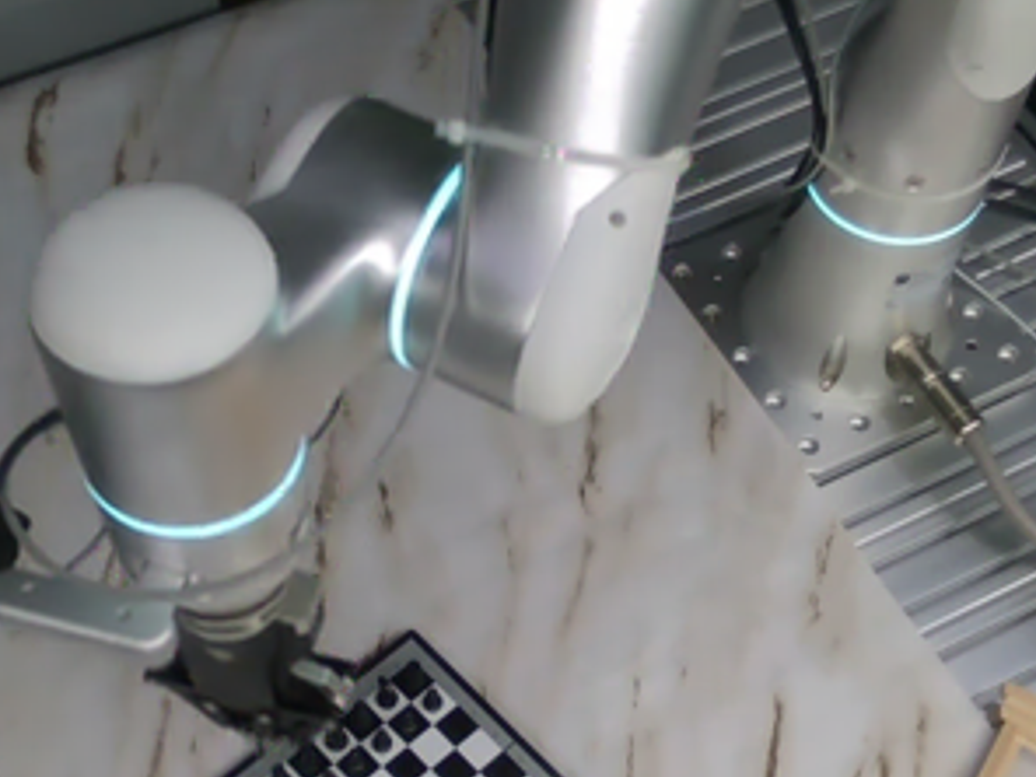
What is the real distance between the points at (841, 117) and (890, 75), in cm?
5.6
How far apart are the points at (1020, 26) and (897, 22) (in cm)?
7.4
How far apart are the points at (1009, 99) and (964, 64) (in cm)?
6.3
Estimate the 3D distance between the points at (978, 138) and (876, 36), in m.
0.092
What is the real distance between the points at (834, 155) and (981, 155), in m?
0.092
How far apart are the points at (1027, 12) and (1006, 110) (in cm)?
9.8
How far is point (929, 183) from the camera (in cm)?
103.1
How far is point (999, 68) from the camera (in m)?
0.944
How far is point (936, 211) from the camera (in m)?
1.056
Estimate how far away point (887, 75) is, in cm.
97.9
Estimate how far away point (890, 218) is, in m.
1.062
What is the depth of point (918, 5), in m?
0.925
